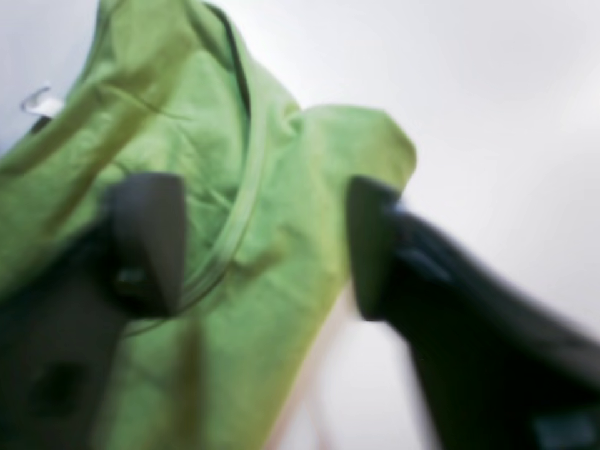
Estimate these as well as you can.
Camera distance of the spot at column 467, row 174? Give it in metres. 0.240
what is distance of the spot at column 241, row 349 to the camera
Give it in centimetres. 15.1
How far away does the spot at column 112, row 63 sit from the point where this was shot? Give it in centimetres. 16.0
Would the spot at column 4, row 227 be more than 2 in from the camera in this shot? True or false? true
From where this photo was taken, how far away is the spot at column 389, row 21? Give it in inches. 9.7
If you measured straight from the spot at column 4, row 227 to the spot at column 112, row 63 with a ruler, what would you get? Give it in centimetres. 9.3
